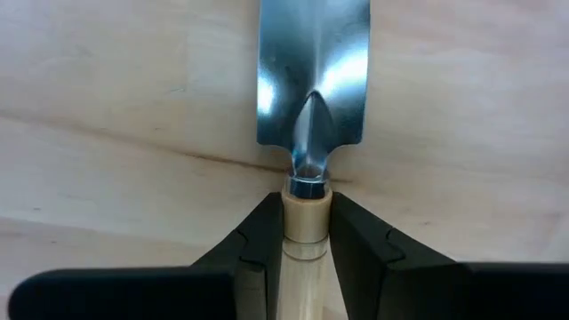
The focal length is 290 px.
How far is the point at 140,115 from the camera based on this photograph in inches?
3.52

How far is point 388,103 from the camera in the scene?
0.292 ft

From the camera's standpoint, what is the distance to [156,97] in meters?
0.087

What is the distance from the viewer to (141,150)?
3.67 inches

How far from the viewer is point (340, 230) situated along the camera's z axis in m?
0.086

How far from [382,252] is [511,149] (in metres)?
0.068

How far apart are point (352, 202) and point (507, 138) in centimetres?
5.5

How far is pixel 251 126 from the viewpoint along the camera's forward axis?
0.090 m

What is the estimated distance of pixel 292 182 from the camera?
0.298ft

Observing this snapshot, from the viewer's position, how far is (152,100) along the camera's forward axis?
0.287ft

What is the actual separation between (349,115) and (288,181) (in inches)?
1.10

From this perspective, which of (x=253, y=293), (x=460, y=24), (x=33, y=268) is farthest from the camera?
(x=33, y=268)

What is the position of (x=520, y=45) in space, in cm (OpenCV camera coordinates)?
(6.9, -3.2, 8.3)

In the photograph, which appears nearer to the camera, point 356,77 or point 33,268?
point 356,77

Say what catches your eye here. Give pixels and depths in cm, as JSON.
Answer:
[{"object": "trowel", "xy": [310, 80], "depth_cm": 8.4}]

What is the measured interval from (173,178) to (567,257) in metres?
0.153

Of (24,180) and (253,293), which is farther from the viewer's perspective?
(24,180)

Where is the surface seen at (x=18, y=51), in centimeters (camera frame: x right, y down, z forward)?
(-7.6, -3.1, 8.3)
